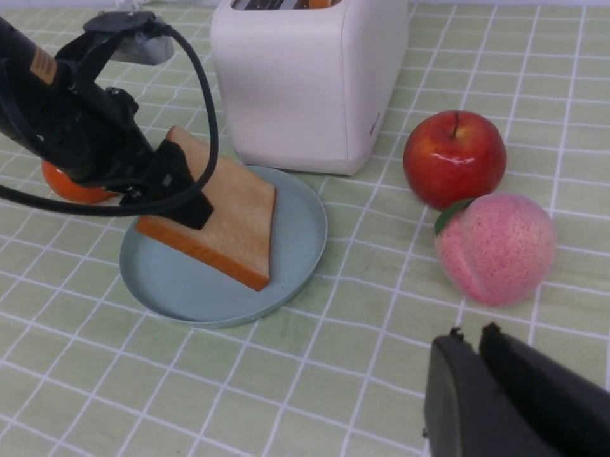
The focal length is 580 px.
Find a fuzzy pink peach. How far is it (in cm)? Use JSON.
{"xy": [497, 238], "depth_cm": 39.2}
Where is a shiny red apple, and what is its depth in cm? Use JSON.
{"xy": [454, 153], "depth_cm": 45.9}
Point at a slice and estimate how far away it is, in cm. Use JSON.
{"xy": [229, 245], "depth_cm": 47.3}
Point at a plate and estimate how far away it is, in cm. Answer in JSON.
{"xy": [183, 289], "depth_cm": 50.3}
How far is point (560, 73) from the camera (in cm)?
60.4
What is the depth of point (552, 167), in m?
0.52
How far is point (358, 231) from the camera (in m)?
0.51
